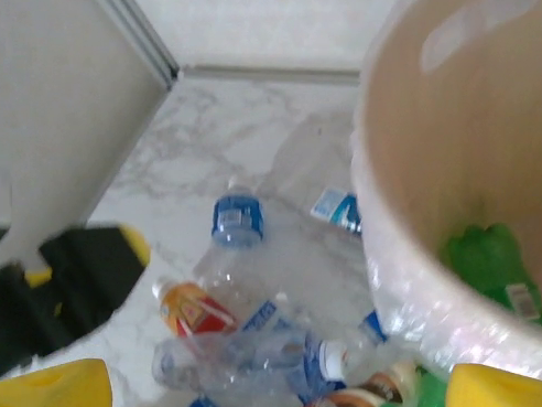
**Question:** depth of the spot at (375, 332)
**Answer:** approximately 41.6 centimetres

**Question:** depth of the spot at (128, 224)
**Answer:** approximately 67.0 centimetres

**Question:** depth of the spot at (328, 10)
**Answer:** approximately 60.0 centimetres

